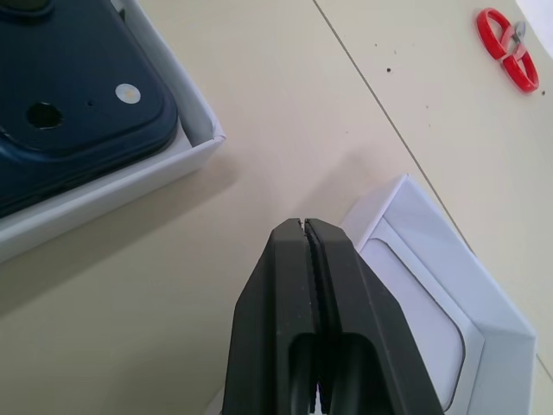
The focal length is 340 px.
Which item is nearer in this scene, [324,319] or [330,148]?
[324,319]

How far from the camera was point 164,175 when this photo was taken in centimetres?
12.1

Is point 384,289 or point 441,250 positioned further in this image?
point 441,250

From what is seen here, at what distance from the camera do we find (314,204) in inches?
6.64

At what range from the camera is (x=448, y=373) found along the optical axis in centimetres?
17.5

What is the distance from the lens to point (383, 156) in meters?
0.207

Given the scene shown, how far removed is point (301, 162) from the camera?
173 millimetres

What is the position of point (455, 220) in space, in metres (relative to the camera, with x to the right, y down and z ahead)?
(0.122, 0.008, 0.224)

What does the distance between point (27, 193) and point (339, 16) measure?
0.221 metres

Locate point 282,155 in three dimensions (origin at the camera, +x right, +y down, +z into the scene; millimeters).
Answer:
(5, -26, 168)

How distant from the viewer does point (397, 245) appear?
7.11 inches

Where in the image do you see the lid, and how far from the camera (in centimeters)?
(448, 285), 18.5 centimeters

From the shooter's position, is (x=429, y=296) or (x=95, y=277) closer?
(x=95, y=277)

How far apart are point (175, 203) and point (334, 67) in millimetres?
142

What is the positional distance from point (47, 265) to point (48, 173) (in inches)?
1.20

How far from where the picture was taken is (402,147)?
8.70 inches

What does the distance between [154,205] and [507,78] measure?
1.318ft

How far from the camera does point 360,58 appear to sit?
23.0 centimetres
